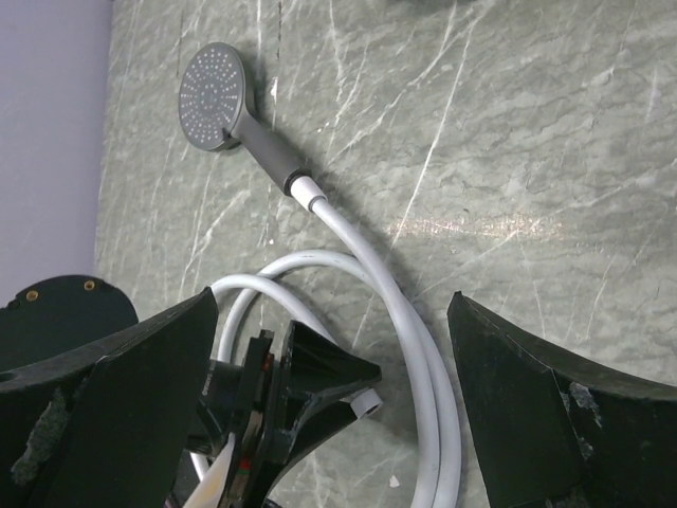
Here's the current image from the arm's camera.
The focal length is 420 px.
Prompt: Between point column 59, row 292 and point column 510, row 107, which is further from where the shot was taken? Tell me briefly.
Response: Point column 510, row 107.

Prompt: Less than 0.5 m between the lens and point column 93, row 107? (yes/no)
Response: no

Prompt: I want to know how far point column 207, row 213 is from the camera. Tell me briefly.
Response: 0.512 m.

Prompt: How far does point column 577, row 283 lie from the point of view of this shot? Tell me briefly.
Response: 0.243 m, roughly.

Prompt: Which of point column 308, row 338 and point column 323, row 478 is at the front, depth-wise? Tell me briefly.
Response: Point column 308, row 338.

